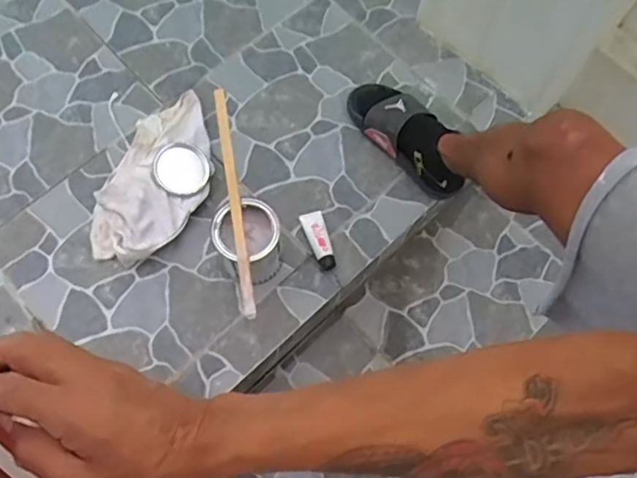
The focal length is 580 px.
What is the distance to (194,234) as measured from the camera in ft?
3.156

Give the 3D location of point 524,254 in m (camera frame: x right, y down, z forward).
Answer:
(0.404, 0.029, 1.129)

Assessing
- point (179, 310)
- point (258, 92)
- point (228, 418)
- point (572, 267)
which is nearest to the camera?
point (228, 418)

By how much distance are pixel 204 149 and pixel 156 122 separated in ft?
0.342

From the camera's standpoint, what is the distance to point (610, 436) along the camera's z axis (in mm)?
307

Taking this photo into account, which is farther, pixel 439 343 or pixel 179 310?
pixel 439 343

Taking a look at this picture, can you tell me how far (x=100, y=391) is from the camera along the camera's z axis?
32.0 centimetres

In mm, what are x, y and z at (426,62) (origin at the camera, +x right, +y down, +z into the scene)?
(197, -322, 1052)

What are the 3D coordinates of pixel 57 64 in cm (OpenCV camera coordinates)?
(-47.7, -31.8, 105.2)

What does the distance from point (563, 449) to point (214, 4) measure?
1.009m

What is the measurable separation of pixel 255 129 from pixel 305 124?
88mm

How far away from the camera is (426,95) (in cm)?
103.8

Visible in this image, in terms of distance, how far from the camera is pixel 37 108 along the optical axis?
40.38 inches

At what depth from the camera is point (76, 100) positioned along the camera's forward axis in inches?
40.74

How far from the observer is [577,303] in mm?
540

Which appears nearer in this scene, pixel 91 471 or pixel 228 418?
pixel 91 471

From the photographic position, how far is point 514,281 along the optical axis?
3.674 ft

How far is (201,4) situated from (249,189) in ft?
1.267

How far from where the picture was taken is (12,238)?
3.136ft

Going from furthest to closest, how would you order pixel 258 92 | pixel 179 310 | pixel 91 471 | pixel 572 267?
pixel 258 92, pixel 179 310, pixel 572 267, pixel 91 471

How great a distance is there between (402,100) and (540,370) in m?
0.712

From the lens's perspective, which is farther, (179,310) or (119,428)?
(179,310)

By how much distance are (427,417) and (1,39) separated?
42.51 inches
